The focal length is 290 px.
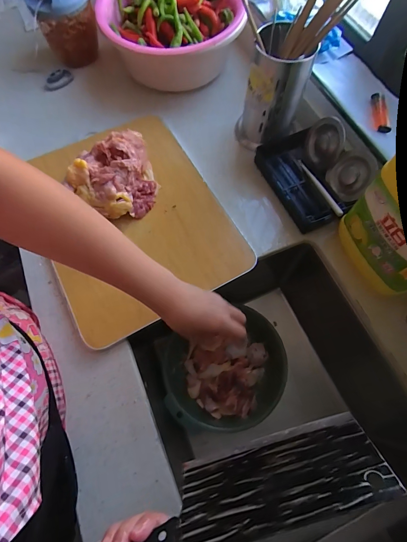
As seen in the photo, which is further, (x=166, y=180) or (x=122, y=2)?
(x=122, y=2)

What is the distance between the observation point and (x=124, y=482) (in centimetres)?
37.2

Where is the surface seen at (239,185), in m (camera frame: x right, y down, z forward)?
(0.068, -0.163, 0.550)

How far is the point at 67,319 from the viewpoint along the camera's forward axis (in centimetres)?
44.9

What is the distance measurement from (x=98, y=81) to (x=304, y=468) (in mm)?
792

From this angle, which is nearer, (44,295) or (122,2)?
(44,295)

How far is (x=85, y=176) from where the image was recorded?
0.453 metres

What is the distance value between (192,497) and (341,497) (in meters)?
0.130

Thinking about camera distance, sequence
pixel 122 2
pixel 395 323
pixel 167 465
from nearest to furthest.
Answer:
pixel 167 465 < pixel 395 323 < pixel 122 2

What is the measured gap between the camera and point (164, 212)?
0.510m

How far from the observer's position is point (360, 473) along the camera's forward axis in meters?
0.239

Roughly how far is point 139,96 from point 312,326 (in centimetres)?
72.6

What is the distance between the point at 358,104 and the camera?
0.513m

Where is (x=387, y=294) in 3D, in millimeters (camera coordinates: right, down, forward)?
(282, 35, 443)

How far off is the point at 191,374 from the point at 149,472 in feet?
0.779

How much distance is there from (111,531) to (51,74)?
0.809m

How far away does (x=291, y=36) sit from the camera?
470 millimetres

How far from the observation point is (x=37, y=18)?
22.89 inches

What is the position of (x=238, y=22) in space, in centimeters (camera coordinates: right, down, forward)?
(6.6, -47.5, 55.2)

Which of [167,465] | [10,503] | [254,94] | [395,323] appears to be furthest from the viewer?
[254,94]

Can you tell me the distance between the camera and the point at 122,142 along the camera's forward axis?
18.34 inches

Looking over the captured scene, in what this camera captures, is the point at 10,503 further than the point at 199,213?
No

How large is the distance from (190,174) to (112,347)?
33.4 cm
